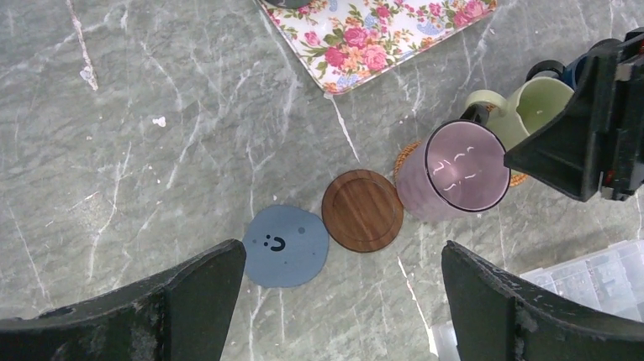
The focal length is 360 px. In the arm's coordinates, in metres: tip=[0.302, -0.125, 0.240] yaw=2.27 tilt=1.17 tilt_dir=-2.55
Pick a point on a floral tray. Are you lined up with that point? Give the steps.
Floral tray: at (352, 37)
Spot straight below the gripper: (290, 279)
Error right in the picture ≈ 0.056 m
Error up in the picture ≈ 0.286 m
Picture right, in the arm's axes = (cos(yaw), sin(yaw)) = (cos(2.27), sin(2.27)) = (-0.644, 0.765)
Picture up, in the arm's axes = (-sin(yaw), cos(yaw)) = (-0.765, -0.644)
Move = error right × picture right + error up × picture up = 0.056 × (-0.644, 0.765) + 0.286 × (-0.765, -0.644) = (-0.255, -0.141) m
Target = tip + move = (0.302, -0.125) + (-0.255, -0.141) = (0.047, -0.266) m
Distance to move = √((-0.255)² + (-0.141)²) = 0.291 m
Lined up (within 0.02 m)? 0.291 ≥ 0.02, so no
